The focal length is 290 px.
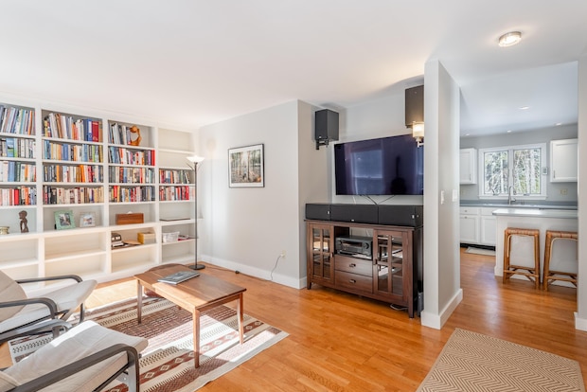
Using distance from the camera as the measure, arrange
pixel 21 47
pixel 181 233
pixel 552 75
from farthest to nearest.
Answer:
pixel 181 233
pixel 552 75
pixel 21 47

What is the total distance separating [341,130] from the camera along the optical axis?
4081mm

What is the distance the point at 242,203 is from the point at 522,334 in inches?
137

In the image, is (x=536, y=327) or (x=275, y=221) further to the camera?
(x=275, y=221)

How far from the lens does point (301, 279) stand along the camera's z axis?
3.70m

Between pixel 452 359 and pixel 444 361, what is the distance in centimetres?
7

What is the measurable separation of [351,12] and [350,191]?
2.23 meters

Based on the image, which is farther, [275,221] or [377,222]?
[275,221]

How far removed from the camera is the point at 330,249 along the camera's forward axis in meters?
3.42

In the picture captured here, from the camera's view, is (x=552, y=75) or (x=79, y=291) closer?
(x=79, y=291)

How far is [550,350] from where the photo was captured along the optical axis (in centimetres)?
223

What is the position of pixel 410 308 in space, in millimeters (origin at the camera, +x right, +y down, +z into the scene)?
(1129, 1082, 2800)

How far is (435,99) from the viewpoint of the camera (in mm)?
2593

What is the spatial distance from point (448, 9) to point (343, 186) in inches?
90.5

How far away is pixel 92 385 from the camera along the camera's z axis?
1.33 meters

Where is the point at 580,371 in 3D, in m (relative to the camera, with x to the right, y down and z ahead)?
(1.96, 1.19, 1.97)

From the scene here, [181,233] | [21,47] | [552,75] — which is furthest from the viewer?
[181,233]

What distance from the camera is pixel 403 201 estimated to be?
343 centimetres

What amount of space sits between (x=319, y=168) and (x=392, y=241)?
1.47m

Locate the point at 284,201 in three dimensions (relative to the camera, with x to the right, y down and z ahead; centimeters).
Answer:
(-12, 7, 381)

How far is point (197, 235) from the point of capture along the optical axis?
16.7 feet

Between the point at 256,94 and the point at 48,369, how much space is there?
2966 millimetres

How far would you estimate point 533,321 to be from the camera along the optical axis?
2736 millimetres
